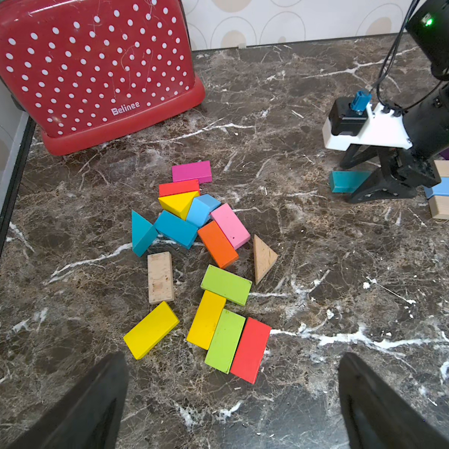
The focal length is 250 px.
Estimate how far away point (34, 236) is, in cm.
36.7
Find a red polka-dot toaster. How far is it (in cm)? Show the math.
Position in the image: (91, 63)
Edge pixels: (7, 85), (187, 36)
Apparent span = sqrt((187 - 7)**2 + (85 - 36)**2) = 187 px
True span ~ 24.1 cm
Depth = focal length * true span / apparent span = 250 * 24.1 / 187 = 32.2 cm
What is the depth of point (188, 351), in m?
0.302
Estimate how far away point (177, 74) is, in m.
0.392
